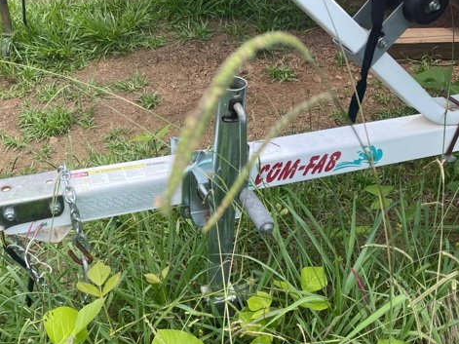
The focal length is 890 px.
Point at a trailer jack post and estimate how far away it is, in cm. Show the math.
Pixel: (214, 190)
Opposite edges: (218, 311), (236, 77)
Apparent size = √((236 − 218)² + (311 − 77)²) = 235 px
True size ≈ 47.2 cm
Distance from the camera = focal length × true size / apparent size = 890 × 47.2 / 235 = 178.8 cm
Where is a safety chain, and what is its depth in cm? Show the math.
Pixel: (75, 222)
Opposite edges: (62, 164), (87, 281)
Apparent size = √((87 − 62)² + (281 − 164)²) = 120 px
True size ≈ 24.3 cm
Distance from the camera = focal length × true size / apparent size = 890 × 24.3 / 120 = 180.2 cm
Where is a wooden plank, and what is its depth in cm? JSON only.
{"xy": [441, 43], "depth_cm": 335.4}
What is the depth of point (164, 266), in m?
2.133
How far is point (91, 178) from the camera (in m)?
1.851
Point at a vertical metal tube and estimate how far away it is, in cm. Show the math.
Pixel: (225, 178)
Opposite edges: (215, 289), (235, 77)
Apparent size = √((235 − 215)² + (289 − 77)²) = 213 px
True size ≈ 41.8 cm
Distance from the camera = focal length × true size / apparent size = 890 × 41.8 / 213 = 174.7 cm
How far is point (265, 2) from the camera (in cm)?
361.8
